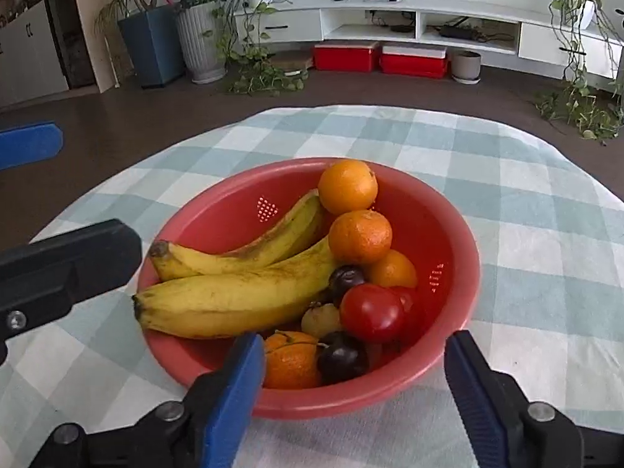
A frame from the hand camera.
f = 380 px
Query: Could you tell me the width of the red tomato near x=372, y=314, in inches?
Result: 1.2
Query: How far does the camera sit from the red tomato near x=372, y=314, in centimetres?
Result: 17.4
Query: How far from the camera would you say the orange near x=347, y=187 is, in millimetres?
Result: 240
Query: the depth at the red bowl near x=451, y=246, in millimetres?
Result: 212
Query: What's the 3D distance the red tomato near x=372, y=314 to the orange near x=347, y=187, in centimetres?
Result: 9.6
